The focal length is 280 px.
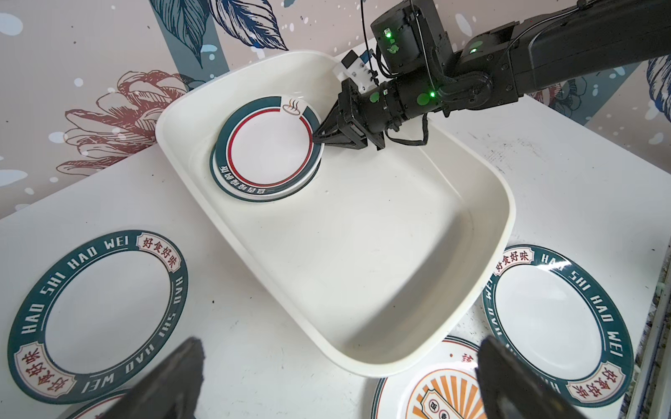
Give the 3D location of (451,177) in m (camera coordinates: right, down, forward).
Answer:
(0.185, -0.048, 0.443)

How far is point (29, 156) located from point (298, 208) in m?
0.384

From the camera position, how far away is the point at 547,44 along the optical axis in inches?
9.54

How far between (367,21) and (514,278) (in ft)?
2.102

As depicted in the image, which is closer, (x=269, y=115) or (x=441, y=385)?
(x=441, y=385)

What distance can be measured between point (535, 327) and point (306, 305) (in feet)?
0.971

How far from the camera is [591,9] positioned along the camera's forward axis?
0.735 ft

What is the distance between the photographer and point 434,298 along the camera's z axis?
0.369 metres

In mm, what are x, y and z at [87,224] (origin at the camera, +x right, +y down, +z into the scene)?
(-353, 19, 409)

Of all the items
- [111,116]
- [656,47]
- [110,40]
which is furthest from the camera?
[111,116]

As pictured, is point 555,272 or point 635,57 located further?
point 555,272

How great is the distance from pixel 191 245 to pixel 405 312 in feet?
0.992

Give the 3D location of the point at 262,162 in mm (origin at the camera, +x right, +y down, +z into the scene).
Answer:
(-121, -74, 469)

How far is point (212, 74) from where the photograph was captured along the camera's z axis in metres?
0.509

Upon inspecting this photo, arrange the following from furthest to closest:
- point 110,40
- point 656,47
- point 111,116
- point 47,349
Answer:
1. point 111,116
2. point 110,40
3. point 47,349
4. point 656,47

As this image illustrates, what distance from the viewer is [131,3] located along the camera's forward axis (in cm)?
37.1

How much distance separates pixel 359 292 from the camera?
379 millimetres

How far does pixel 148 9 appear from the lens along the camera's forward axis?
1.268 ft

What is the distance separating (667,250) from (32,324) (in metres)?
0.876

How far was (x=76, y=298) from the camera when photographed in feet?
1.164

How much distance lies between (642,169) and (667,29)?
476 millimetres

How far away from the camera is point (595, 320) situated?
37.6cm
